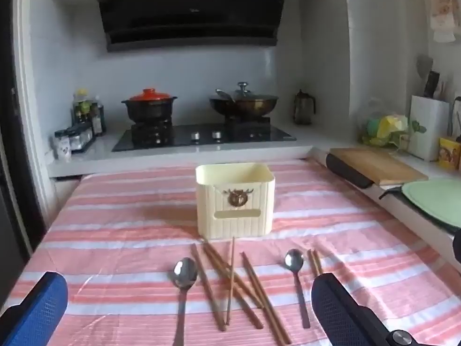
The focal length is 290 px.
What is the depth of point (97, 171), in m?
1.00
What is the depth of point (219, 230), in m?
0.59
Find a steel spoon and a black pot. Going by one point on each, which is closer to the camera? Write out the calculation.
Steel spoon: pixel (184, 272), depth ≈ 48.0 cm
Black pot: pixel (142, 111), depth ≈ 117.6 cm
Depths: 48.0 < 117.6
Closer to the camera: steel spoon
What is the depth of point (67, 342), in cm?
35.0
